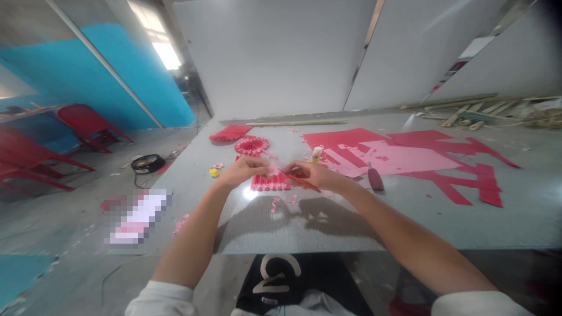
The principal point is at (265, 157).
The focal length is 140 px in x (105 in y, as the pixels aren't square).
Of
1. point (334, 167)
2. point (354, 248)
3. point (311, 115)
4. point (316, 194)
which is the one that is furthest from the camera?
point (311, 115)

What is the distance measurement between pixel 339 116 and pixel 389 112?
1.008 feet

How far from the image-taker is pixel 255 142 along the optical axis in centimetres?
62.7

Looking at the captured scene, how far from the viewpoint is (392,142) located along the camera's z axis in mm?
576

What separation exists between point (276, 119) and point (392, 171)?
2.181 feet

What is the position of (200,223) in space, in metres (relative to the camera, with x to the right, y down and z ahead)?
(-0.119, 0.160, 0.256)

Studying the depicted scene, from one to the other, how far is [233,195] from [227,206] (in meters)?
0.043

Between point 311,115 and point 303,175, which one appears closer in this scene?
point 303,175

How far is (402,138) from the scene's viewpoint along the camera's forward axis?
0.593 meters

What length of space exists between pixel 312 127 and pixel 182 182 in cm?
67.4

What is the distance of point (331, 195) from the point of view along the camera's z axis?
0.375m

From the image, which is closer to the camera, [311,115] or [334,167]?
[334,167]

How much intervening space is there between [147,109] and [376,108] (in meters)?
3.729

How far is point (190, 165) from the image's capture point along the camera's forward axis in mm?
550

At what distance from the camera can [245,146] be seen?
1.997 feet

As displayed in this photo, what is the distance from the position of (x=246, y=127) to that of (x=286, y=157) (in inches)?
15.41

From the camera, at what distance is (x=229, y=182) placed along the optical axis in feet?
0.893

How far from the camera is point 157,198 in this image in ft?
1.283

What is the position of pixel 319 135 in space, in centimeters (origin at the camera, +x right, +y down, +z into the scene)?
(25.6, -14.0, 65.5)

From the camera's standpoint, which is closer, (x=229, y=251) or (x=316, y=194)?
(x=229, y=251)

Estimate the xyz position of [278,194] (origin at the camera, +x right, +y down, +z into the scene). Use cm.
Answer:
(3.6, 13.3, 39.0)

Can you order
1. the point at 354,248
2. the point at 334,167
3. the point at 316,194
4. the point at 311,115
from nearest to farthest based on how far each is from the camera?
the point at 354,248, the point at 316,194, the point at 334,167, the point at 311,115

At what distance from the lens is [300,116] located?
34.62 inches
